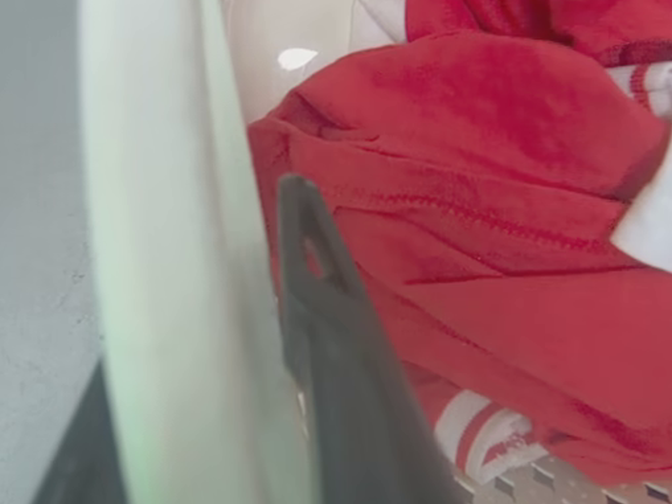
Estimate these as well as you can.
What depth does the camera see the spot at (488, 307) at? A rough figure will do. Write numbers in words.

nineteen centimetres

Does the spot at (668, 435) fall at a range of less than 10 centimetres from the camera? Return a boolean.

false

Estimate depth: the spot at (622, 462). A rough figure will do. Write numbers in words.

twenty-two centimetres

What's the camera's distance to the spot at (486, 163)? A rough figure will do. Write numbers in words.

nineteen centimetres

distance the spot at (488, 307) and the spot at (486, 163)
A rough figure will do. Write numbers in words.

four centimetres

